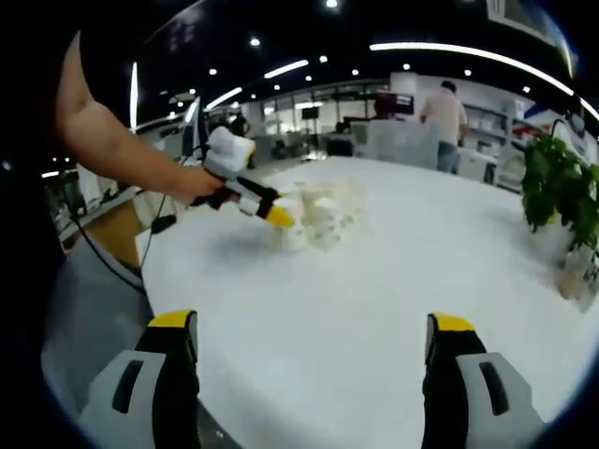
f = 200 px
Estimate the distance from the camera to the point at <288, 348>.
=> 19.7 centimeters
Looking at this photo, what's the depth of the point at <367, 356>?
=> 17.8 centimeters
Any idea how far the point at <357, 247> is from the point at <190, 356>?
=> 33.0 centimeters
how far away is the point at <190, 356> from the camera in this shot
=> 6.6 centimeters
